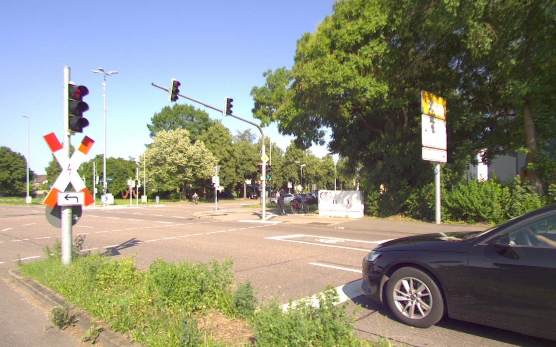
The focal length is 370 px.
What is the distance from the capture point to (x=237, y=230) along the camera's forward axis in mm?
15212

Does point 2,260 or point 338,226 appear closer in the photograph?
point 2,260

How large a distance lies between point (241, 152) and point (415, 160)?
60.2m

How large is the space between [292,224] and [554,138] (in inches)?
470

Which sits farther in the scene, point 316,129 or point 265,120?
point 265,120

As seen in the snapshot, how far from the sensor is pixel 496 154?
59.0 feet

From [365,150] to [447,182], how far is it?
671cm

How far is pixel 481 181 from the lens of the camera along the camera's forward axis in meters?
16.6

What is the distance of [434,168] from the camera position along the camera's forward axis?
1725 cm

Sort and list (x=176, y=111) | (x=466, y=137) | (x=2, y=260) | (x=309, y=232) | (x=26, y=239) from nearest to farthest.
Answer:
(x=2, y=260) < (x=26, y=239) < (x=309, y=232) < (x=466, y=137) < (x=176, y=111)

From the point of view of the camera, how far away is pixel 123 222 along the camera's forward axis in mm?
20719

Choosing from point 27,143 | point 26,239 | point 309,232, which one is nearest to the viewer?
point 26,239

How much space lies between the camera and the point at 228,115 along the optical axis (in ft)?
58.4

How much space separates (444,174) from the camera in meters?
16.9

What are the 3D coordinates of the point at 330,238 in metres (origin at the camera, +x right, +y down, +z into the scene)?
(1.81, 2.16, 12.45)

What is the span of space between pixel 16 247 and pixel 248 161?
6725 cm

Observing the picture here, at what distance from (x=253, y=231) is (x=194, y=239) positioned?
3.41 meters

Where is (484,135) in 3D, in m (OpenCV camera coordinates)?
(10.22, -1.84, 17.95)

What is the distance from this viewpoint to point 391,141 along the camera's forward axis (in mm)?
18858

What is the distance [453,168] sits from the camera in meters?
16.9

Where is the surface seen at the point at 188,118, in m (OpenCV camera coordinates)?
(-19.15, -11.51, 79.62)

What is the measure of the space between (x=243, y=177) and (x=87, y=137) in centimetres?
7177
